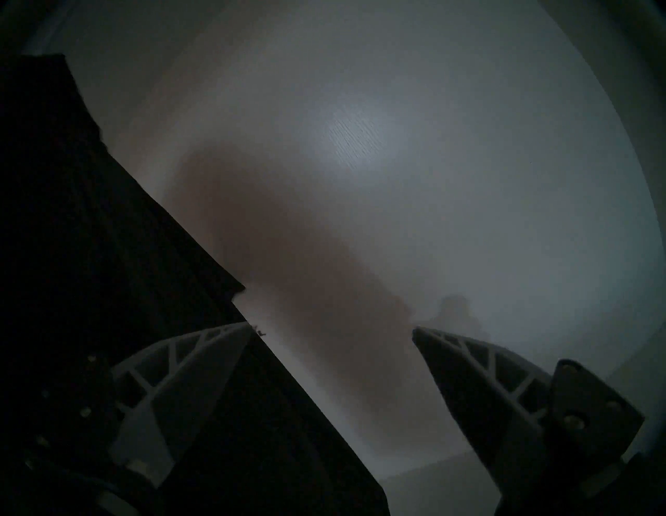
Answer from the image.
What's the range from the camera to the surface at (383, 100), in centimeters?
32.7 cm

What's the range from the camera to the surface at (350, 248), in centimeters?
38.4 cm

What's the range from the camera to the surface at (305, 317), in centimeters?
42.8 cm

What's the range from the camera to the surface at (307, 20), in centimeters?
31.8 cm

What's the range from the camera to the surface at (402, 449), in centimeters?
45.7 cm

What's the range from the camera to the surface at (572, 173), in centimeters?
29.3 cm

